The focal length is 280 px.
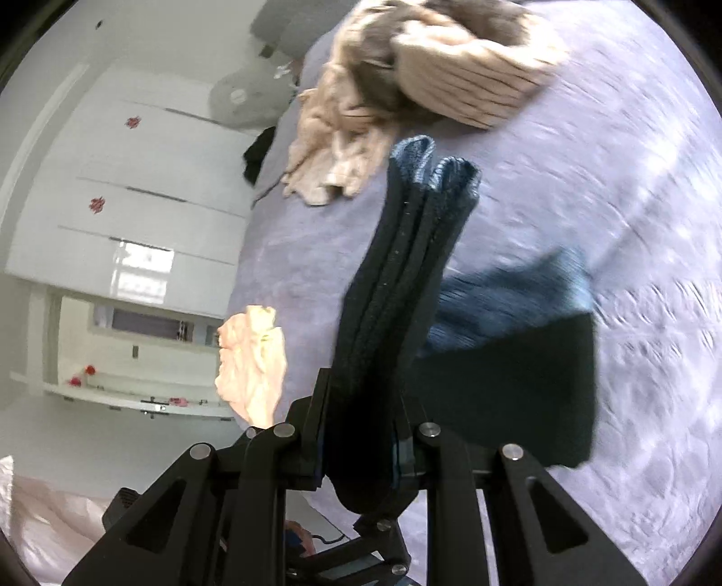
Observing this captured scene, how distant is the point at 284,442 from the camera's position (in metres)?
0.071

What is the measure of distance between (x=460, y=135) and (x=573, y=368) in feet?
1.047

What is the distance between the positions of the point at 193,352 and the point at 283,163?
7.910ft

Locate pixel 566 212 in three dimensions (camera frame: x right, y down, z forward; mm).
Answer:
(189, -84, 184)

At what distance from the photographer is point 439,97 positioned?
273 mm

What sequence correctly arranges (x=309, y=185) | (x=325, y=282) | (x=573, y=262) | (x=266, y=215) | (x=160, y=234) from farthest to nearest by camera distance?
(x=160, y=234)
(x=266, y=215)
(x=309, y=185)
(x=325, y=282)
(x=573, y=262)

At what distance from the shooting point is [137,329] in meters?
2.228

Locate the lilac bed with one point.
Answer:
(608, 190)

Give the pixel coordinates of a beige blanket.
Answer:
[405,67]

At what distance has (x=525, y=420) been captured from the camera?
167 millimetres

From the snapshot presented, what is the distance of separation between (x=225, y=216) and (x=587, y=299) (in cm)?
208.1

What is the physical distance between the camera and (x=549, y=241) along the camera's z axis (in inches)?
7.74

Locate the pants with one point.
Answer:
(402, 274)

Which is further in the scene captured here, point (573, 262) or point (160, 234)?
point (160, 234)

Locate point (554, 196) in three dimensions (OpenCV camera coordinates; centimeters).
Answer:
(18.6, -10.3, 19.3)

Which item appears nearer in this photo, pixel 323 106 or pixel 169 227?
pixel 323 106

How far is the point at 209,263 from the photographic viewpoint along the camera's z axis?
5.709 ft

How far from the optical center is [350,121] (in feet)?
1.528

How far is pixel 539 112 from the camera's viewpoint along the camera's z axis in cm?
20.2

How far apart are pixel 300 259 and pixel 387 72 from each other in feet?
1.431
